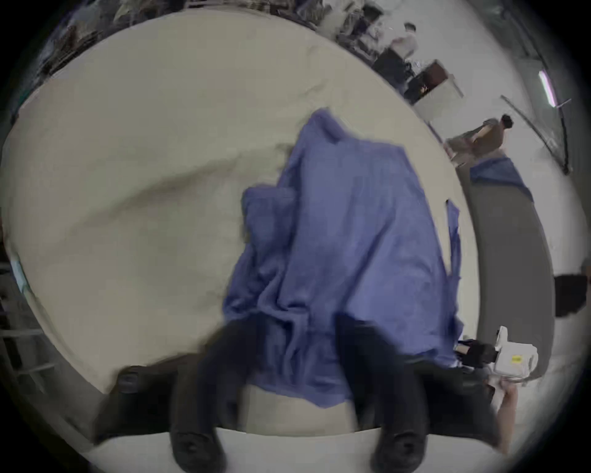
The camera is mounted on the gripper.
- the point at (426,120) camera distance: 4.5 m
